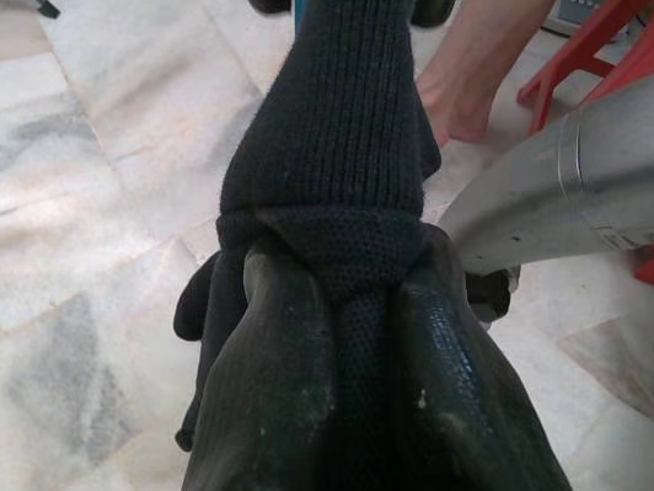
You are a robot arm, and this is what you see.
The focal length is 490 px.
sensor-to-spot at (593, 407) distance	83.1 cm
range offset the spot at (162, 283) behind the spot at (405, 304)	72.0 cm
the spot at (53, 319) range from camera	74.6 cm
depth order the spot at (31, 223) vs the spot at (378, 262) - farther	the spot at (31, 223)
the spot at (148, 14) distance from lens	99.5 cm
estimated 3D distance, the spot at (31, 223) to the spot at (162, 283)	25.0 cm
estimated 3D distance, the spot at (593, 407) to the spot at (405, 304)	91.1 cm
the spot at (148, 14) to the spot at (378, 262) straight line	110.7 cm
